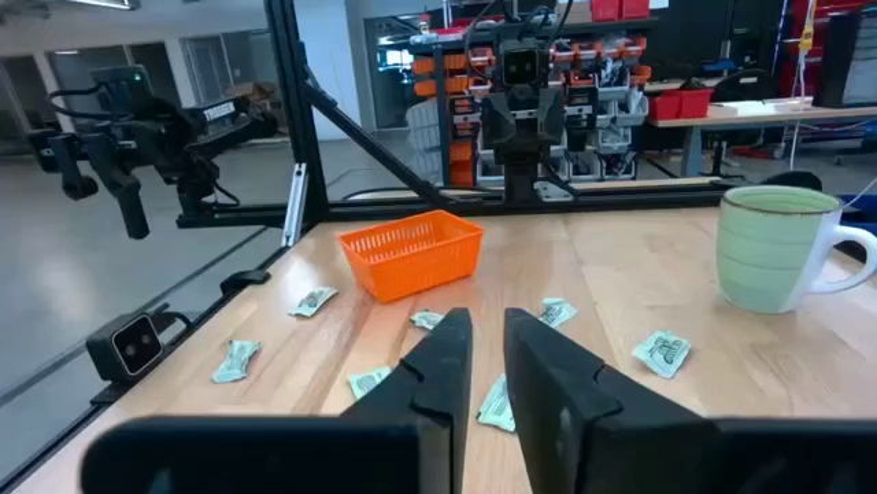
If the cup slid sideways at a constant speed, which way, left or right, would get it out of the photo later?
Left
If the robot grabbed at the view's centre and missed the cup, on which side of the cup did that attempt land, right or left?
Left
